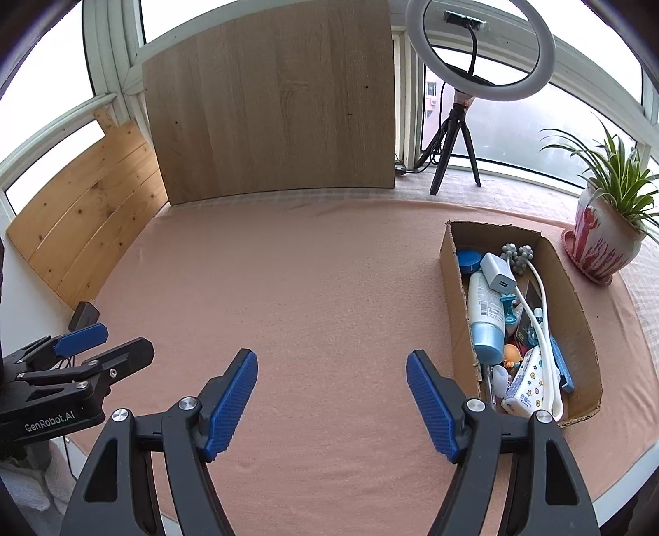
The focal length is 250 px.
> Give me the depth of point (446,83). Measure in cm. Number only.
38.9
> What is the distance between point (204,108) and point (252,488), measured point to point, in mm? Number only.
635
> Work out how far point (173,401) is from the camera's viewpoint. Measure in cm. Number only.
23.9
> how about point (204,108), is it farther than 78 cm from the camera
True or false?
False.
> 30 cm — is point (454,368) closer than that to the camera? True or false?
True.
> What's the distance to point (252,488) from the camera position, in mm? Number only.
179
